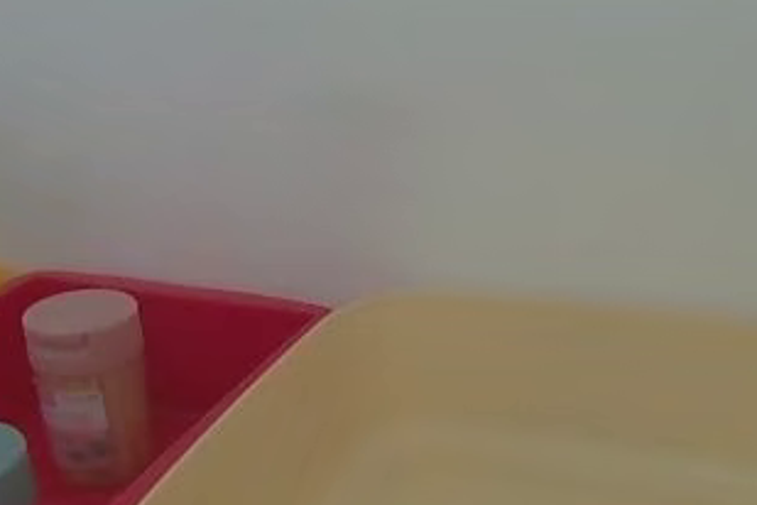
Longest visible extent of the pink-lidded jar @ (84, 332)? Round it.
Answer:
Roughly 0.09 metres.
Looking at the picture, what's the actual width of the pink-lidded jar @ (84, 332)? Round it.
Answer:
Roughly 0.05 metres.
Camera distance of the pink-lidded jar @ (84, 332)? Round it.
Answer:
Roughly 0.41 metres.
